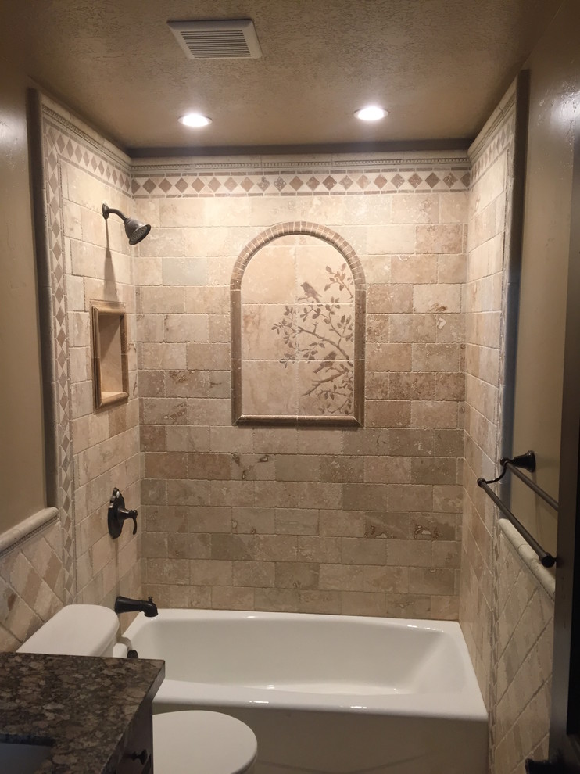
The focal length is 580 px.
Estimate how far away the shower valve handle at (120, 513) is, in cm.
263.5
